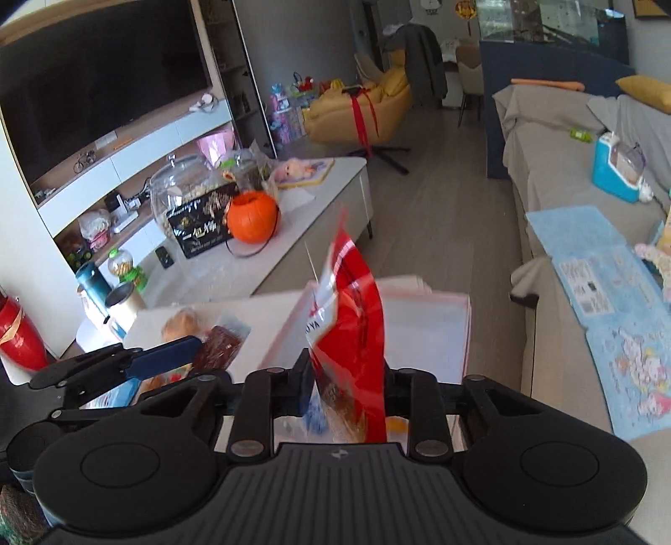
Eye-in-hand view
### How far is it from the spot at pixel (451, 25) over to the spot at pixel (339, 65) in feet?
6.6 feet.

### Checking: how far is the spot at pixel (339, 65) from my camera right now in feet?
12.9 feet.

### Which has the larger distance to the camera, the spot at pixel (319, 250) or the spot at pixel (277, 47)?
The spot at pixel (277, 47).

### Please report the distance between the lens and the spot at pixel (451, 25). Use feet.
11.5 feet.

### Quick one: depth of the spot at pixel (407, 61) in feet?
4.8 feet.

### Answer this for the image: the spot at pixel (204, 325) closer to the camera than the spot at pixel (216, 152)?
Yes.

